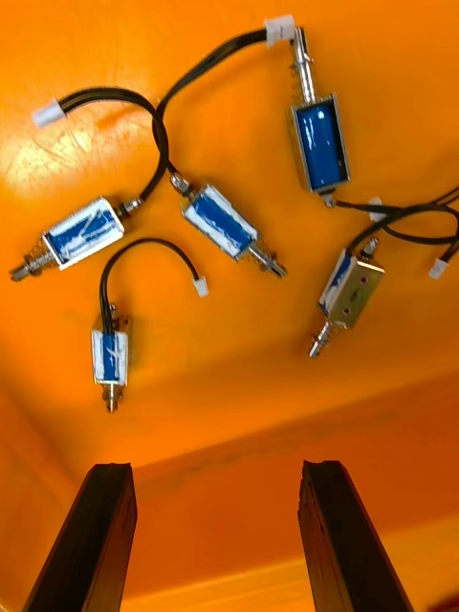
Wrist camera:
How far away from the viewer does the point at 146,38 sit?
126 millimetres
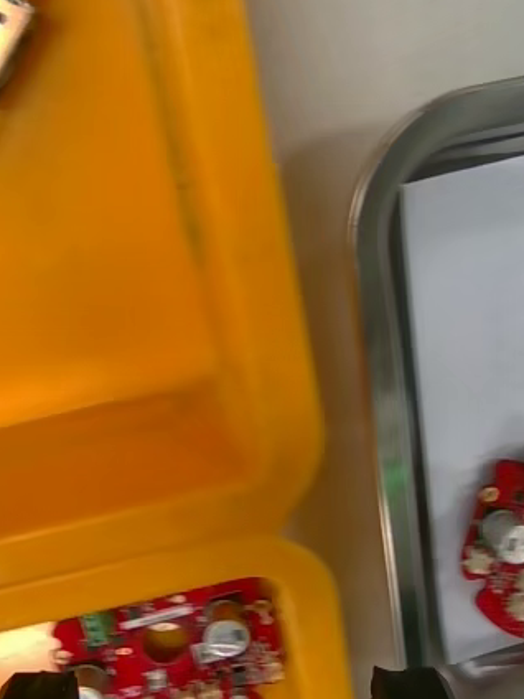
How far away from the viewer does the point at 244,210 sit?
148 millimetres
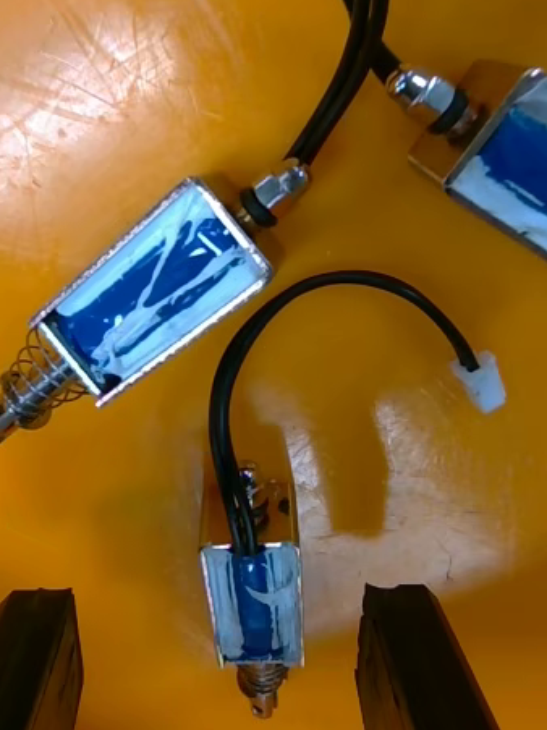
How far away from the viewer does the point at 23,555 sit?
121 millimetres
